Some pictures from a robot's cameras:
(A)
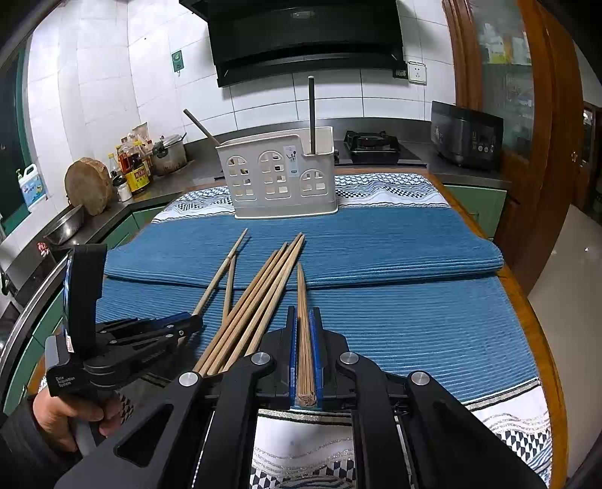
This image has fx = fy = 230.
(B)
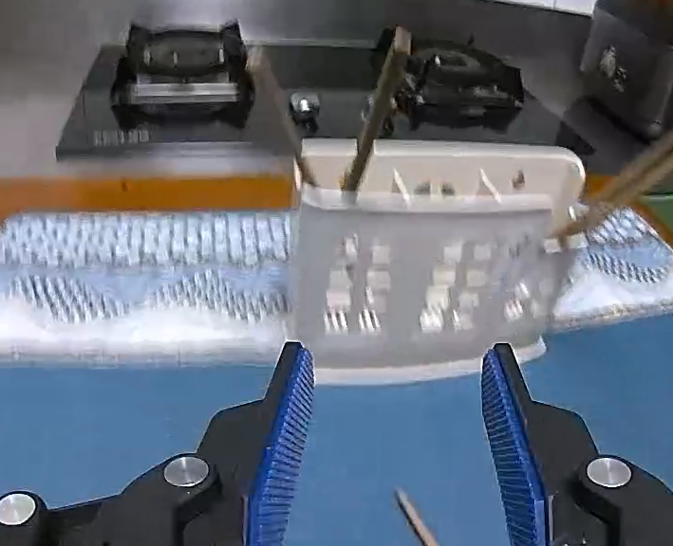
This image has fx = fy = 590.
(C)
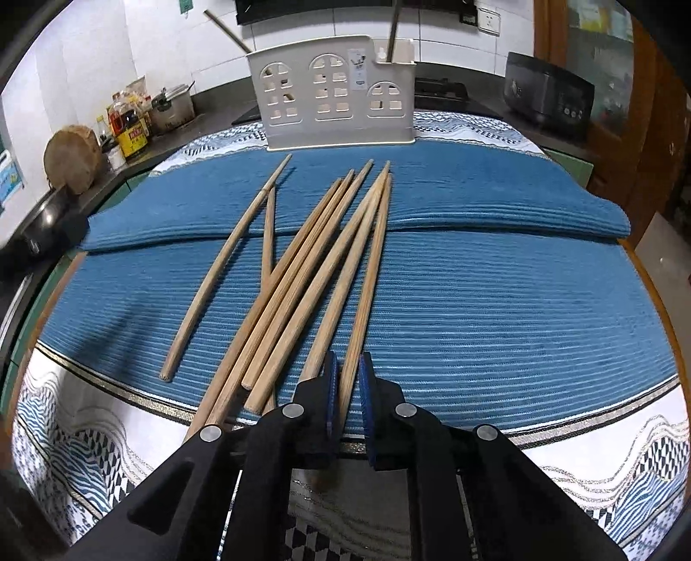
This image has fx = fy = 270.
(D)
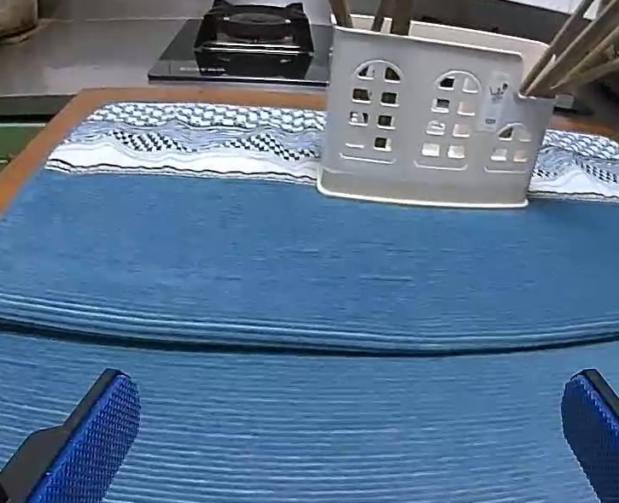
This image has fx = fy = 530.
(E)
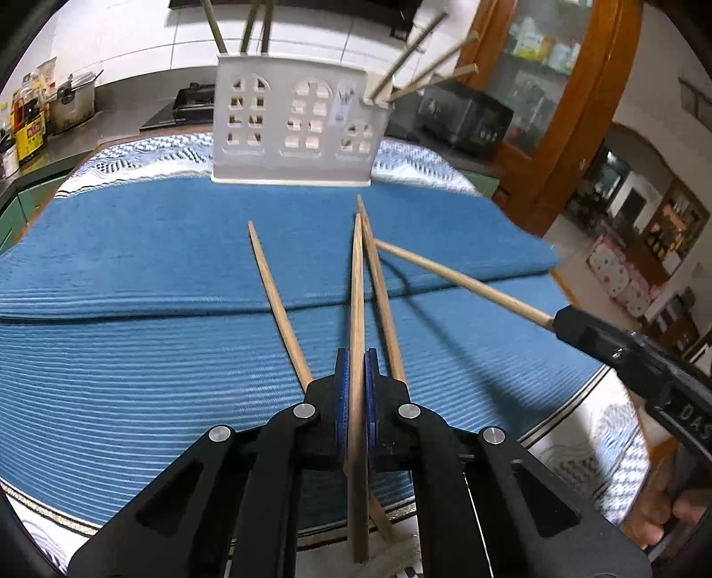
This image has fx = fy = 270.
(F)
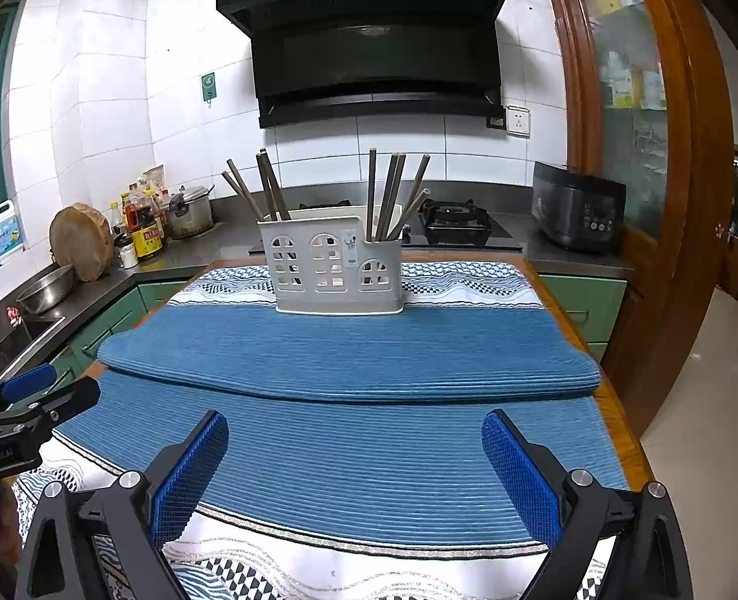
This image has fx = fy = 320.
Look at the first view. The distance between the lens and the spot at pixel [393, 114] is 0.936m.
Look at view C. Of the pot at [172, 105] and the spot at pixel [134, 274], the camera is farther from the pot at [172, 105].
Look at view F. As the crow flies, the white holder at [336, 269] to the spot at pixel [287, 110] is 0.931m.
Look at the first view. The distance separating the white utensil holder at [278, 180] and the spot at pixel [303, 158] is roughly 0.057m.
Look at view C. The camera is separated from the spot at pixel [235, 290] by 0.168m.
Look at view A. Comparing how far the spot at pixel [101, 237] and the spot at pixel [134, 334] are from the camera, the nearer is the spot at pixel [134, 334].
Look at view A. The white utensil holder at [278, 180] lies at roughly 0.363m from the camera.
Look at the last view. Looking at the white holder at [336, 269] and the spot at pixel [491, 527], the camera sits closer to the spot at pixel [491, 527].
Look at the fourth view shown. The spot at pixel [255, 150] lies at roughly 0.500m from the camera.
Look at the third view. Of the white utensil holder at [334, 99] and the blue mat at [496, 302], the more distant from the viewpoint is the white utensil holder.
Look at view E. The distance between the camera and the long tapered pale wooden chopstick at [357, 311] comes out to 0.148m.
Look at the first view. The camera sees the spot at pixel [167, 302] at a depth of 0.283m.
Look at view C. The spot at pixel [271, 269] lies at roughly 0.165m from the camera.
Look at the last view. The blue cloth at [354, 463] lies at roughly 0.243m from the camera.
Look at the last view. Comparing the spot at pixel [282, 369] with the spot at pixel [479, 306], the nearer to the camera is the spot at pixel [282, 369].
